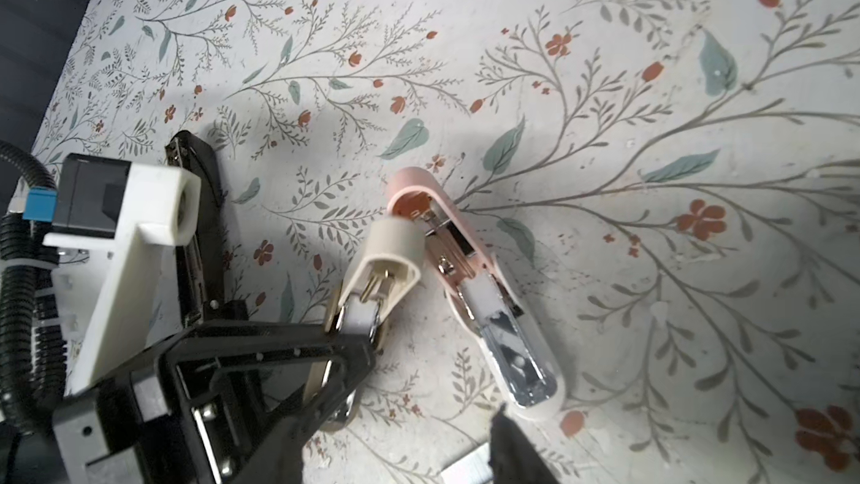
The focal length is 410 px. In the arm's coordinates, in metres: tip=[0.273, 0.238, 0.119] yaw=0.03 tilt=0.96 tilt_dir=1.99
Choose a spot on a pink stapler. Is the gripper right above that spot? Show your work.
Pink stapler: pixel (490, 311)
Going straight down, the gripper lands at: (509, 413)
Offset right in the picture ≈ 0.001 m
Offset up in the picture ≈ 0.039 m
Picture right, in the arm's axes = (cos(yaw), sin(yaw)) = (cos(0.03), sin(0.03)) = (1.000, 0.030)
Picture up, in the arm's axes = (-sin(yaw), cos(yaw)) = (-0.030, 1.000)
Move = offset right × picture right + offset up × picture up = 0.001 × (1.000, 0.030) + 0.039 × (-0.030, 1.000) = (0.000, 0.039) m
New position = tip + move = (0.273, 0.238) + (0.000, 0.039) = (0.273, 0.277) m
Distance to move = √(0.000² + 0.039²) = 0.039 m
Lined up (within 0.02 m)? 0.039 ≥ 0.02, so no
